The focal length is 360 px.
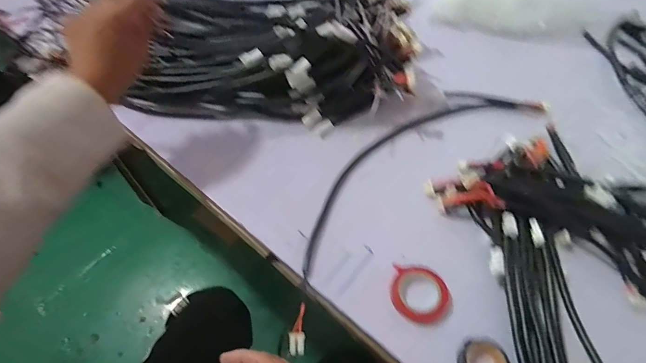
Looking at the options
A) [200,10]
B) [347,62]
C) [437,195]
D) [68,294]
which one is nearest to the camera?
[437,195]

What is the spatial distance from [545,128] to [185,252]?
1120mm

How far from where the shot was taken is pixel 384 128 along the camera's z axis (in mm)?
522

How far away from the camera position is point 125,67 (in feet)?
1.336

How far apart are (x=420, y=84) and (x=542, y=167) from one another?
0.205 metres

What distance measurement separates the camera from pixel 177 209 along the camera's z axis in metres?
1.221

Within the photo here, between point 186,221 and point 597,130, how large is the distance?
114.8 centimetres

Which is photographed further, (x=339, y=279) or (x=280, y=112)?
(x=280, y=112)

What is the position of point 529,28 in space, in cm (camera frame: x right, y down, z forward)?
(36.7, -27.1, 66.8)

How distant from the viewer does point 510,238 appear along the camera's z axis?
1.328ft

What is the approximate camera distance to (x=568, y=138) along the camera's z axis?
536 mm

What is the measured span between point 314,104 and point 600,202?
0.370 m

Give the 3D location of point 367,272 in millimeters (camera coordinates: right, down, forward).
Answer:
(50, 103, 407)

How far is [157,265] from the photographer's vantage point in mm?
1229

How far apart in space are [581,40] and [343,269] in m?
0.606

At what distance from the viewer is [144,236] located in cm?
123.3

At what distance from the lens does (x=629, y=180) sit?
18.49 inches

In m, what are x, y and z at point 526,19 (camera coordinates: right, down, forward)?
(0.354, -0.281, 0.654)

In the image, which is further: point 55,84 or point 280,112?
point 280,112

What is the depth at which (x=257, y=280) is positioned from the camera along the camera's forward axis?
121.4 cm

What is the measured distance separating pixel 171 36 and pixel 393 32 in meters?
0.343

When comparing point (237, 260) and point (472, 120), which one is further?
point (237, 260)

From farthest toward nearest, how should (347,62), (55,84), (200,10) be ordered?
(200,10), (347,62), (55,84)
